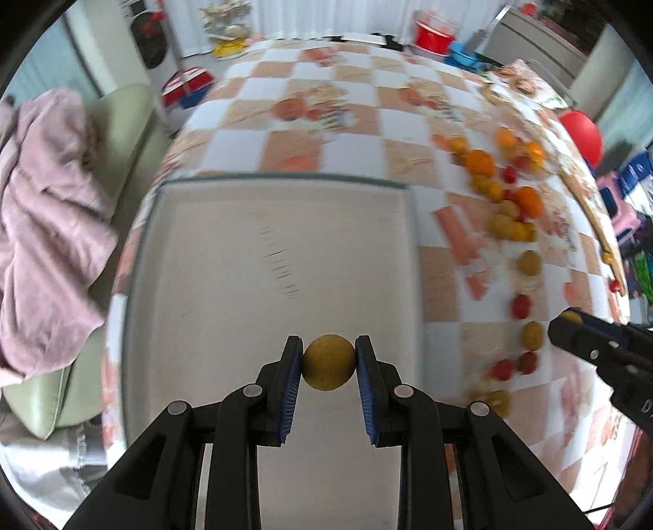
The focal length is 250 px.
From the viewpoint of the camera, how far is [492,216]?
8.72 inches

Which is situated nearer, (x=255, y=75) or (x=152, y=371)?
(x=152, y=371)

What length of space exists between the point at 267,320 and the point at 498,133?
0.351m

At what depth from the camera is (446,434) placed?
0.063 m

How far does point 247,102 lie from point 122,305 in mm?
276

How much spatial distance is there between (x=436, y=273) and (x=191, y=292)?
0.200m

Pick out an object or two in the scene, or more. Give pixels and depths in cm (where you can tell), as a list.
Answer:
- pink blanket [49, 228]
- pale grey tray [229, 253]: 18.8 cm
- dull yellow fruit [328, 362]: 10.5 cm

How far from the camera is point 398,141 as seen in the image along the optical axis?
0.801 feet

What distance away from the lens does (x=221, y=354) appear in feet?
0.545

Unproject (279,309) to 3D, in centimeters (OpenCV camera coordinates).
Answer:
(-3.5, 2.2, 17.8)

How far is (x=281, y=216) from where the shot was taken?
0.656 ft

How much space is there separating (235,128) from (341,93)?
5.81 inches

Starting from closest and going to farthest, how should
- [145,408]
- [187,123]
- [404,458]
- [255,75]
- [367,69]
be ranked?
[404,458] < [145,408] < [187,123] < [255,75] < [367,69]

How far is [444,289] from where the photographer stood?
0.641ft

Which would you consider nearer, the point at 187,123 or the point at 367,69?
the point at 187,123

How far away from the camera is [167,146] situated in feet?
1.967

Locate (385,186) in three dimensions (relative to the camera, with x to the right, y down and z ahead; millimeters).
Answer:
(44, -72, 183)

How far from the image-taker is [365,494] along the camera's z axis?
0.463ft
